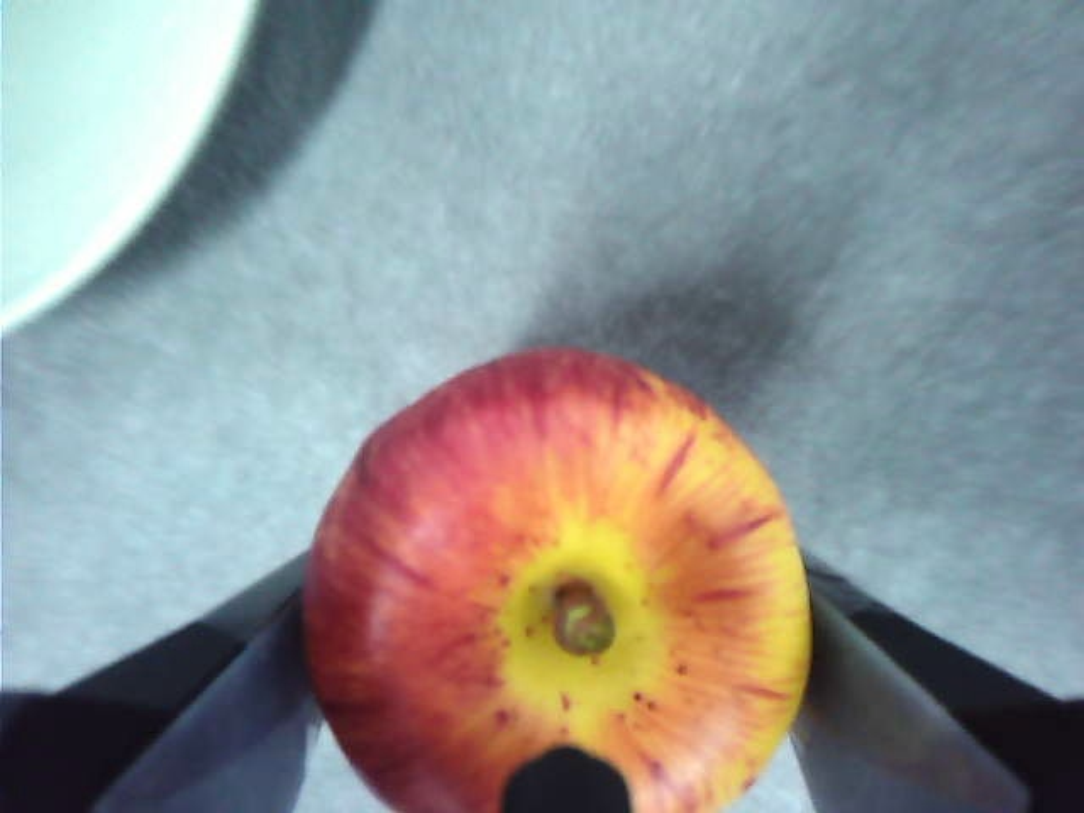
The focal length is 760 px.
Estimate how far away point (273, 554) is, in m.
0.171
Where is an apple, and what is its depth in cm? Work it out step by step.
Location: (554, 563)
Edge pixels: (307, 580), (805, 580)
Size in the image = 805 - 307 = 498 px
Actual size ≈ 6.1 cm
Distance = focal length · actual size / size in the image = 760 · 6.1 / 498 = 9.3 cm
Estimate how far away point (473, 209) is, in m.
0.154
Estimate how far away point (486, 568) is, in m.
0.086
